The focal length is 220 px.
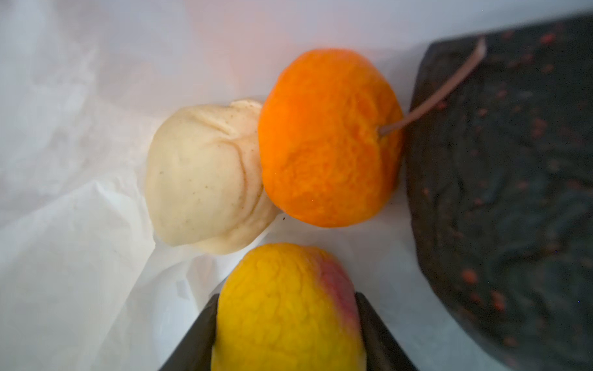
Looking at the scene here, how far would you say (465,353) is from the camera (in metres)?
0.089

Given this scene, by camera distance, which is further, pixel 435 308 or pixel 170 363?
pixel 435 308

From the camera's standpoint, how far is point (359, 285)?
0.112 m

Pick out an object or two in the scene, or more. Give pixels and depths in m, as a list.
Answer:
- yellow-pink fruit [281, 322]: 0.069 m

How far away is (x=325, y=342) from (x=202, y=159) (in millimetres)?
75

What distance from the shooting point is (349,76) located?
6.9cm

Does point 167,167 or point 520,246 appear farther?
point 167,167

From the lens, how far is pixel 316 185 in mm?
71

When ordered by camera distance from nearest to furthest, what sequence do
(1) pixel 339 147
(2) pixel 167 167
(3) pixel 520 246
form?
(3) pixel 520 246 → (1) pixel 339 147 → (2) pixel 167 167

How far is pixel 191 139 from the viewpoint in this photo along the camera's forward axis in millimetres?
90

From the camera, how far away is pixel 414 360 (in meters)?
0.098

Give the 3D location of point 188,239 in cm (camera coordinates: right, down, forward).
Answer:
(-4.8, 2.3, 9.7)

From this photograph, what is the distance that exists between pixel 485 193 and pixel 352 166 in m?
0.031

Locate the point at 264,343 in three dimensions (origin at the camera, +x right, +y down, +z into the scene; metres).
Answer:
(-0.010, 0.045, 0.068)

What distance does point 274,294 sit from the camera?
0.074 meters

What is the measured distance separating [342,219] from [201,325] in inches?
2.33

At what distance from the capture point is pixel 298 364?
6.5cm

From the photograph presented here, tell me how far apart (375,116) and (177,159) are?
0.255 feet
